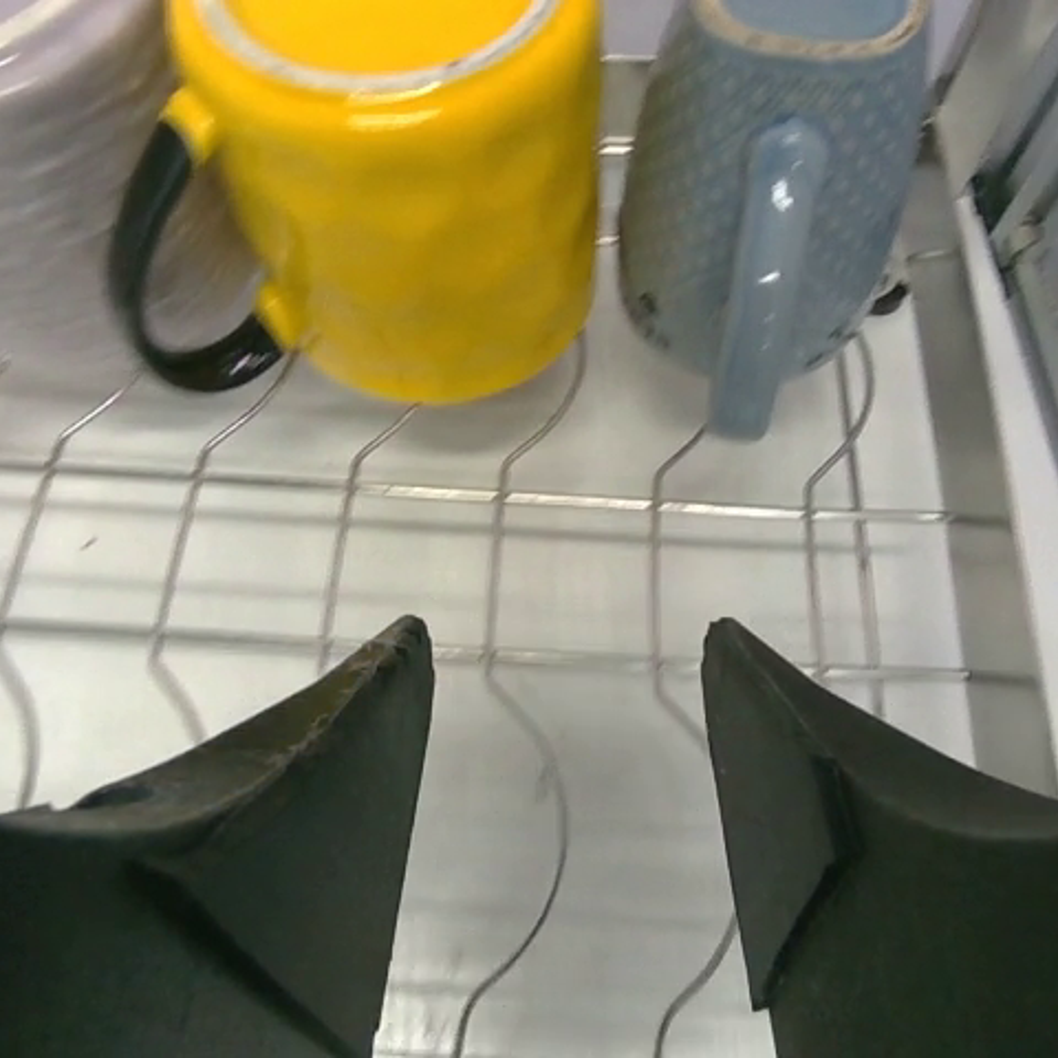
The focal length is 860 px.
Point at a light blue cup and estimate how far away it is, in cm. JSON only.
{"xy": [785, 104], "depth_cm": 15.1}
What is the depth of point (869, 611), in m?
0.245
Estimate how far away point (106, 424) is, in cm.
27.0
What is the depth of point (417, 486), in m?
0.261
